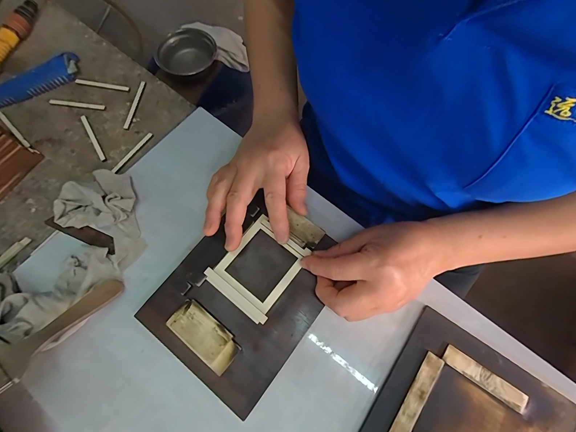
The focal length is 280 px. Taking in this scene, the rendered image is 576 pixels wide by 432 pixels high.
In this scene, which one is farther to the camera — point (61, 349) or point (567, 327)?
point (567, 327)

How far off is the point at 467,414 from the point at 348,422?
0.361ft

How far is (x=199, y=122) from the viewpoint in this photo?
37.3 cm

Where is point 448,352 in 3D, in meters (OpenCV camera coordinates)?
(0.157, 0.134, 0.276)

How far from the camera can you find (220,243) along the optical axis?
302 mm

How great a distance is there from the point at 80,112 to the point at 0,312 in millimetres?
264

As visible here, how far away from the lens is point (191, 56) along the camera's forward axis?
0.826m

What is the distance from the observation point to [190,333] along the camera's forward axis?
0.890 ft

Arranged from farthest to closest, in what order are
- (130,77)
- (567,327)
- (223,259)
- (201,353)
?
(567,327) > (130,77) > (223,259) > (201,353)

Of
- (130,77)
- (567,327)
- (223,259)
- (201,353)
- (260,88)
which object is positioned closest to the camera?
(201,353)

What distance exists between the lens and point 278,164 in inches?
11.22

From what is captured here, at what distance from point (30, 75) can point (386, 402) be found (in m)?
0.603

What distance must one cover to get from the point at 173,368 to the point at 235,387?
2.62 inches

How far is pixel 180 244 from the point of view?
0.322 m

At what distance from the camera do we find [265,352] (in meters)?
0.273

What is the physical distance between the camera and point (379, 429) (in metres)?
0.258

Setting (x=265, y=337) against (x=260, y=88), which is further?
(x=260, y=88)

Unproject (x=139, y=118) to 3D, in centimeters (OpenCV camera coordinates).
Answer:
(-20.4, -13.4, 38.8)

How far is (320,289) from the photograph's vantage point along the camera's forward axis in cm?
27.2

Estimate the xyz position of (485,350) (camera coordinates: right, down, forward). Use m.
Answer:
(0.194, 0.132, 0.276)

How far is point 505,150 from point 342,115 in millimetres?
123

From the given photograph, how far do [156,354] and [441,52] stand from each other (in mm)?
349

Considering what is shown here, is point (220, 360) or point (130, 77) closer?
point (220, 360)
